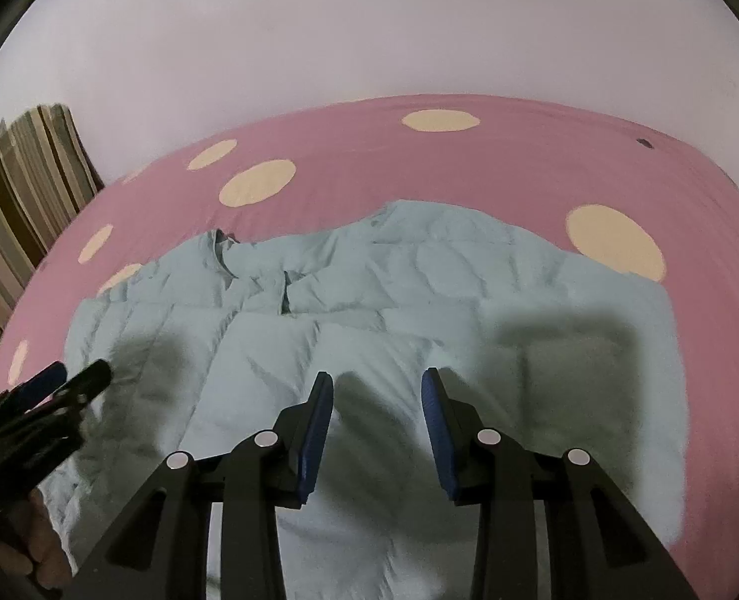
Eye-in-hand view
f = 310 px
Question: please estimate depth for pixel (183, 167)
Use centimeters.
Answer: 48.8 centimeters.

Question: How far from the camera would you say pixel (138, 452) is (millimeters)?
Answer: About 130 millimeters from the camera.

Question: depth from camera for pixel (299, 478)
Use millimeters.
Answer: Pixel (299, 478) sits about 68 millimeters away.

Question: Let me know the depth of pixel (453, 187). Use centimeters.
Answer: Roughly 27.4 centimeters from the viewpoint.

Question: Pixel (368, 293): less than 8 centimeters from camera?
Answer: no

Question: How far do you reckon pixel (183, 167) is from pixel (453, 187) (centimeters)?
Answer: ~52.2 centimeters

